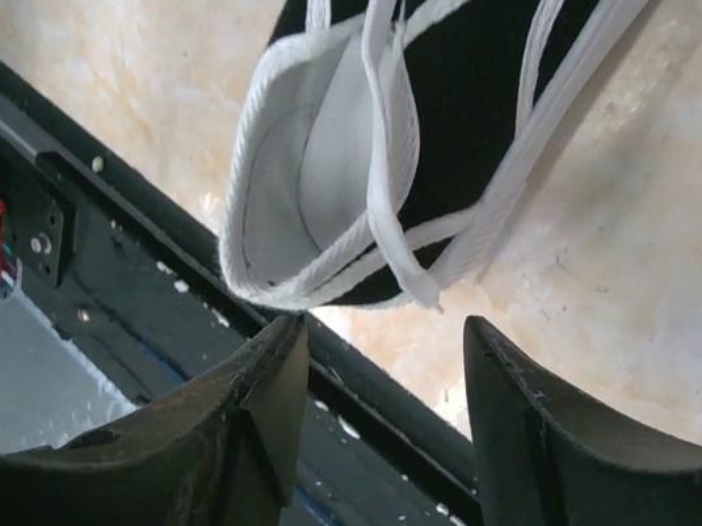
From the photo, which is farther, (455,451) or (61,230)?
(61,230)

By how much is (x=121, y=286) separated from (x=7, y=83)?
6.36 inches

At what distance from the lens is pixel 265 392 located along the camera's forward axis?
0.330 feet

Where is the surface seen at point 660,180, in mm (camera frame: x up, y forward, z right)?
(26, 171, 98)

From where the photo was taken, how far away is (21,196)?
391mm

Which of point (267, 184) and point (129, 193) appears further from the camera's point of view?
point (129, 193)

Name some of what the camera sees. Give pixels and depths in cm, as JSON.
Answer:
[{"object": "sneaker", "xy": [470, 100], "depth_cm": 14.2}]

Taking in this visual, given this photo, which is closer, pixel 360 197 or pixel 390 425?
pixel 360 197

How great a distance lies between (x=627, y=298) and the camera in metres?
0.19

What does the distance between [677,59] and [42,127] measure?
37.7 cm

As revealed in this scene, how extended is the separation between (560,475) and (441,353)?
181mm

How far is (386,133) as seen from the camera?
0.463 ft

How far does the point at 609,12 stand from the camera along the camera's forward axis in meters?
0.14

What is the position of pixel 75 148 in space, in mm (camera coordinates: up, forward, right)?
(73, 371, -174)

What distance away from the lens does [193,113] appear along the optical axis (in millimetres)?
289

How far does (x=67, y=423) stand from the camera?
46.4cm

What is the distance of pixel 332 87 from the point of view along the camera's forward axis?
17.6cm

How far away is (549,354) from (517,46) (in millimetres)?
122
